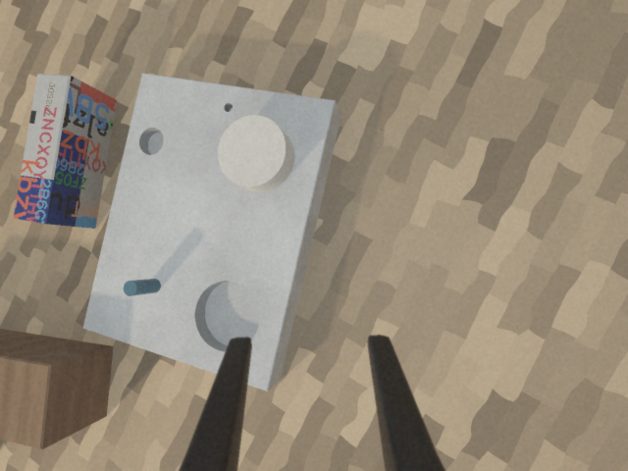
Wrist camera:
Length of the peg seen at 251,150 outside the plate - 1.4 cm
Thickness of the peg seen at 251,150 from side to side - 3.3 cm
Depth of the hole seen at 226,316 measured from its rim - 1.0 cm
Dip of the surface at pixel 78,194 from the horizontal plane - 90 deg
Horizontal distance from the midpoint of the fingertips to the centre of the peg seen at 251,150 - 8.3 cm
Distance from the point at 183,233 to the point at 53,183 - 7.3 cm
